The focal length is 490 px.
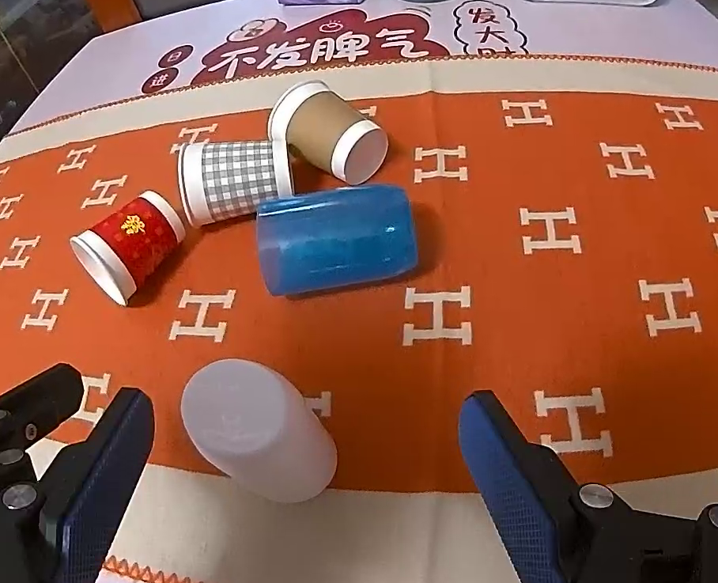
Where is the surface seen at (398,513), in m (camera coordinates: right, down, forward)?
(0.027, 0.134, 0.272)

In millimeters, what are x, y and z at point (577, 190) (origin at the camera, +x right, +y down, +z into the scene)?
(192, -86, 388)

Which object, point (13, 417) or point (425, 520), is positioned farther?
point (425, 520)

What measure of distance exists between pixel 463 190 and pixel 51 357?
1.294 ft

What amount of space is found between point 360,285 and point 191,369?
142 millimetres

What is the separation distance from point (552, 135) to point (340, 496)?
1.214 feet

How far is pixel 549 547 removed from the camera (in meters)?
0.07

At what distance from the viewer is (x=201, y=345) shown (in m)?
0.36

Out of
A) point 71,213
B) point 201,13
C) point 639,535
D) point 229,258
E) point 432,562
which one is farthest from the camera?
point 201,13

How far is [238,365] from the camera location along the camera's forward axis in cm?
23.6

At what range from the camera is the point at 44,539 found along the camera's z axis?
0.212 ft

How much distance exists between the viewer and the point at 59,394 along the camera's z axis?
0.474 ft

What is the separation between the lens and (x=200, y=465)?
0.30m

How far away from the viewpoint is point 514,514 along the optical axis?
0.297ft

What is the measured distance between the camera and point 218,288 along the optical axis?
0.39 m

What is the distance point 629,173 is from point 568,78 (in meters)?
0.16

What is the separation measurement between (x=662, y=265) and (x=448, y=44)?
15.04 inches

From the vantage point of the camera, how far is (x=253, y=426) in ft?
0.71

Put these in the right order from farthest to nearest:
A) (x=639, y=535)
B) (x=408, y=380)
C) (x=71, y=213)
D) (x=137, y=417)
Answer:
(x=71, y=213)
(x=408, y=380)
(x=137, y=417)
(x=639, y=535)

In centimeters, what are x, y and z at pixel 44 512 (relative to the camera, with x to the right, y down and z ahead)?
(-5.5, 4.1, 6.8)

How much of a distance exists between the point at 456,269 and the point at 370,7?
19.67 inches

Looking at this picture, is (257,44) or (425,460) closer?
(425,460)

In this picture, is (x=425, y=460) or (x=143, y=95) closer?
(x=425, y=460)
